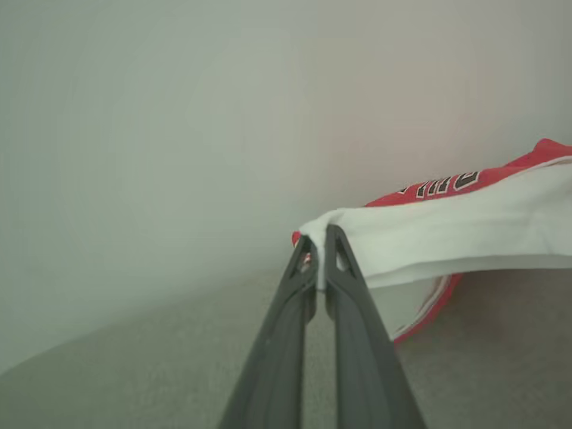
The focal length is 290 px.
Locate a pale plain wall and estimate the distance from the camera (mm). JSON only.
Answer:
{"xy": [114, 119], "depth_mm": 338}

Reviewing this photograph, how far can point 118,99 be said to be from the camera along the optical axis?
1.083 ft

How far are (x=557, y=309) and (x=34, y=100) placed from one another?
1.628 feet

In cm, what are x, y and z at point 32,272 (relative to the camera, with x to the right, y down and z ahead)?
(-32.9, 7.5, 39.9)

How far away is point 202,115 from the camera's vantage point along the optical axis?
35.1 centimetres

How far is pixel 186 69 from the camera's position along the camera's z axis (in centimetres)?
32.7

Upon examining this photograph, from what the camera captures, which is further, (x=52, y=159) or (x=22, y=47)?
(x=52, y=159)

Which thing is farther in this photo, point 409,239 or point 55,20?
point 55,20

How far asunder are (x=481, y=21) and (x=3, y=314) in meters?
0.755

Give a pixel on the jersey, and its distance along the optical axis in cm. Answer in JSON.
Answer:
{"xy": [473, 233], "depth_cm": 11.4}

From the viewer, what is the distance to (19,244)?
381mm

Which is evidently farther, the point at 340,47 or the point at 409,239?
the point at 340,47

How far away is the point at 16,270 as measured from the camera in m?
0.394

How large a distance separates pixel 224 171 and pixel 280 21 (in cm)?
18.8

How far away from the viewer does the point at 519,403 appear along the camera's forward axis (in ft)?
0.422

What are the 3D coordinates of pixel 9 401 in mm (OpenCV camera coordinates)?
(-216, 146, 235)

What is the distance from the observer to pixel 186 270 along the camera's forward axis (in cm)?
42.8

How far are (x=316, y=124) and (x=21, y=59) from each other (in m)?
0.317

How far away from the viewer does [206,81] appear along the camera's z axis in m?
0.336
